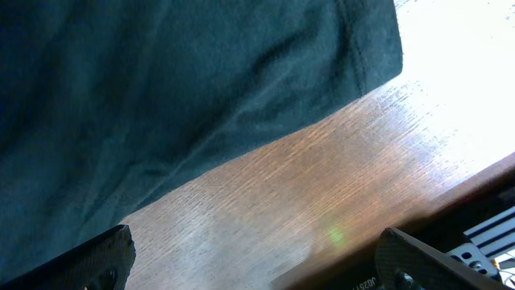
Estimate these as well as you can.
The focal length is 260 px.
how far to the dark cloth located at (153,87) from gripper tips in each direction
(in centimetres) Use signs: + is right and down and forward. (-5.6, -4.0, +7.0)
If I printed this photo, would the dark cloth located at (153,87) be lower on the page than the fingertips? no
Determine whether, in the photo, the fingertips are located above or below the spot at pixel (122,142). below
